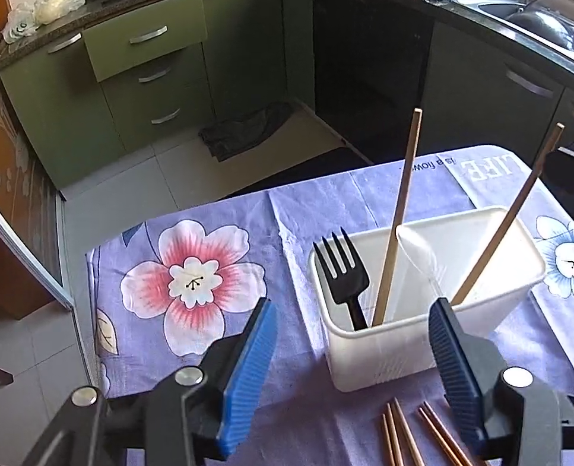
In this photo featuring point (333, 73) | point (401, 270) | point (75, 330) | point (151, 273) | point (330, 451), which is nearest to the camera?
point (401, 270)

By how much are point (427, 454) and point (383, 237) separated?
206 millimetres

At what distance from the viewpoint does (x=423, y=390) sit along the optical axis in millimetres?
299

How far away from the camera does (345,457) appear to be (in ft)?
0.89

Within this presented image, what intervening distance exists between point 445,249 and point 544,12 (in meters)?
1.06

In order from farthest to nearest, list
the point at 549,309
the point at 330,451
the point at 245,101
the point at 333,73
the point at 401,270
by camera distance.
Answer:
the point at 245,101 > the point at 333,73 > the point at 549,309 > the point at 330,451 > the point at 401,270

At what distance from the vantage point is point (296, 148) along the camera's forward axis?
167.5 cm

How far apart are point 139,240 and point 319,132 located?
142.2 centimetres

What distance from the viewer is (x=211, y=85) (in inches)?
63.27

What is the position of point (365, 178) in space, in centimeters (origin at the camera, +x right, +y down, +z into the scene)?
(10.5, -7.3, 47.6)

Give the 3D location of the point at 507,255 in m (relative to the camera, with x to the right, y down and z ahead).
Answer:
(0.149, 0.017, 0.216)

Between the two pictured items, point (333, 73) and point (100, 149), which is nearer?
point (333, 73)

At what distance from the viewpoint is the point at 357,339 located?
0.600 ft

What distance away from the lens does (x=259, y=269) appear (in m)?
0.40

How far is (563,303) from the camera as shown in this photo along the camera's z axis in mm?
327

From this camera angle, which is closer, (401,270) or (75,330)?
(401,270)

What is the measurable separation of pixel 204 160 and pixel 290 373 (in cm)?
149.6

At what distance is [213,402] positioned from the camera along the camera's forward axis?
79 millimetres

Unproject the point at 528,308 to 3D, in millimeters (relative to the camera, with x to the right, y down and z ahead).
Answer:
(260, 88, 330)

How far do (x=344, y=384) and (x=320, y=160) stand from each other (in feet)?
4.55

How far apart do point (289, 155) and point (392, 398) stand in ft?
4.75

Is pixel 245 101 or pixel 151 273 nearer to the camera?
pixel 151 273

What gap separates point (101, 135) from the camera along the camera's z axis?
1.49m
